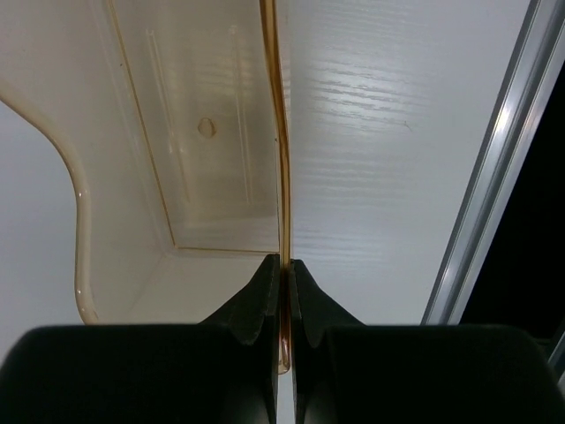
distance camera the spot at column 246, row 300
Looks like 0.09 m.
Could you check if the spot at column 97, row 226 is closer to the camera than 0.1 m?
No
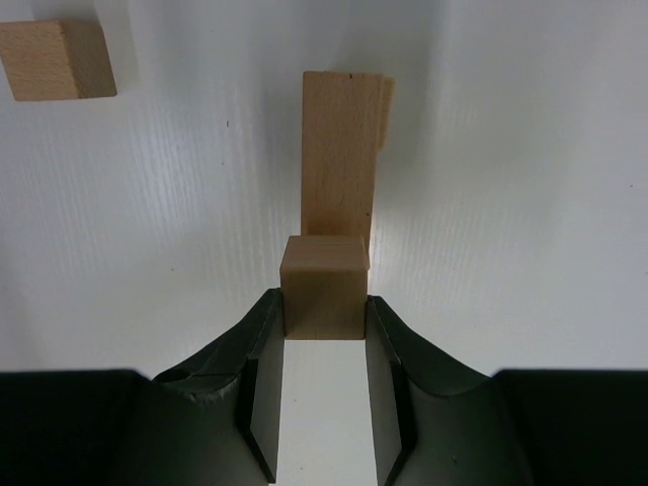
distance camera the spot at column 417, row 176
Looks like 0.20 m.
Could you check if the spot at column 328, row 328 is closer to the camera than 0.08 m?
No
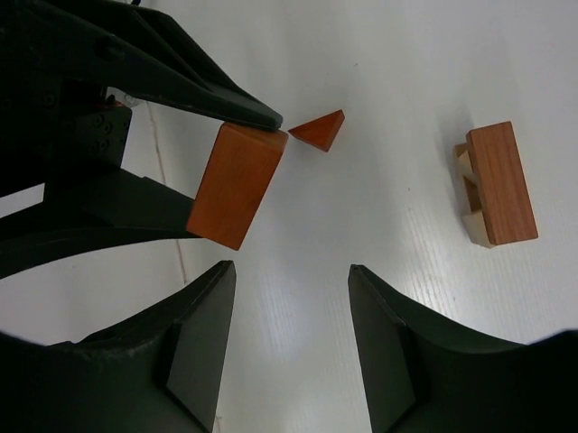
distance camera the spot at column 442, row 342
Looks like 0.07 m.
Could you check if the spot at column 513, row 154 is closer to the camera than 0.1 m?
No
